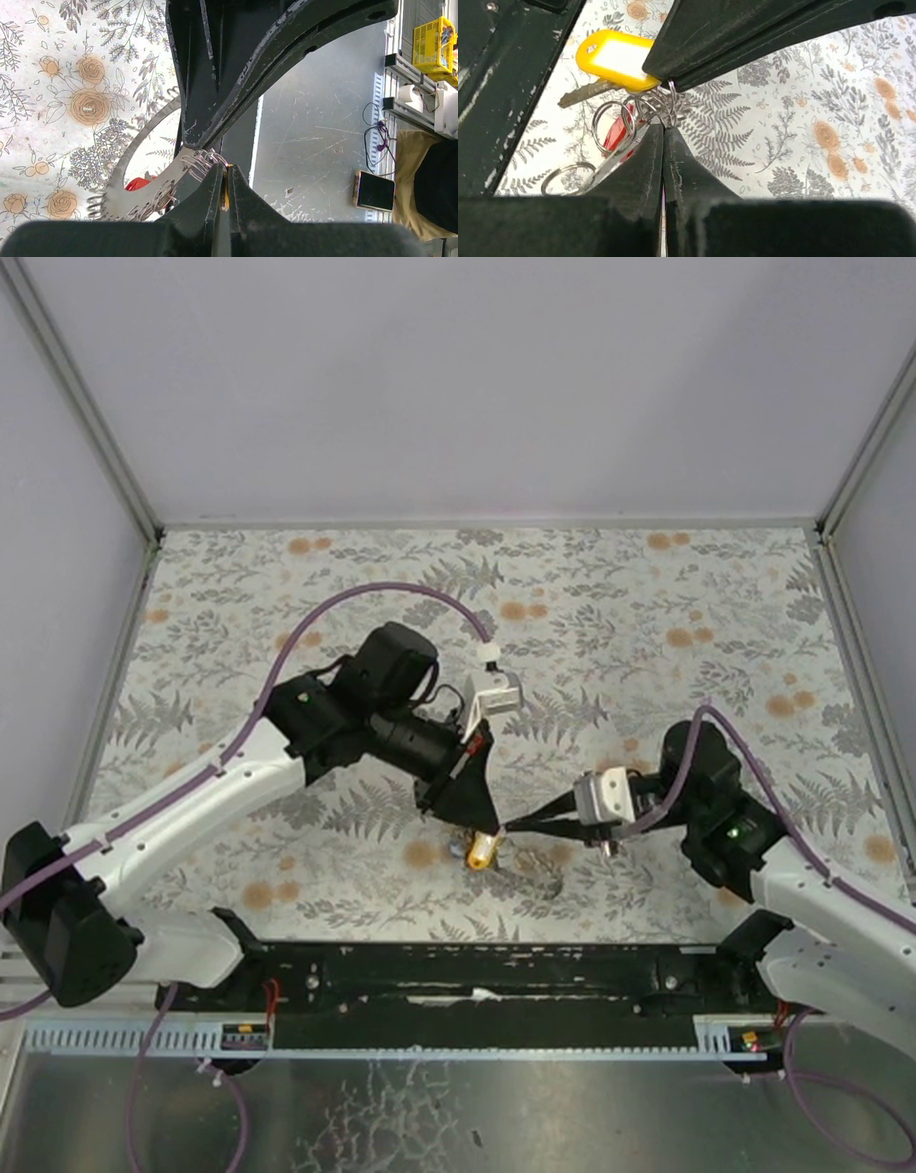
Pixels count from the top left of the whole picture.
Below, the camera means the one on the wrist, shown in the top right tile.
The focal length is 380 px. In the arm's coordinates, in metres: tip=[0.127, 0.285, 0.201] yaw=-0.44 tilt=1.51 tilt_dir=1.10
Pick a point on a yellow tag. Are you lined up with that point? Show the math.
Yellow tag: at (617, 59)
Going straight down, the gripper lands at: (577, 245)
Offset right in the image ~ -0.023 m, after correcting for the viewing angle (in raw pixels, the point is right of the landing spot)
Offset up in the image ~ 0.026 m
Image right, in the arm's axes = (cos(yaw), sin(yaw)) = (cos(-0.44), sin(-0.44)) = (0.905, -0.426)
Image up, in the arm's axes = (-sin(yaw), cos(yaw)) = (0.426, 0.905)
Move = offset right * image right + offset up * image up = -0.023 * (0.905, -0.426) + 0.026 * (0.426, 0.905) = (-0.010, 0.033) m
Target = tip + move = (0.127, 0.285) + (-0.010, 0.033) = (0.117, 0.318) m
Distance to move = sqrt((-0.010)**2 + 0.033**2) = 0.034 m
Lined up (within 0.02 m)? 0.034 >= 0.02, so no
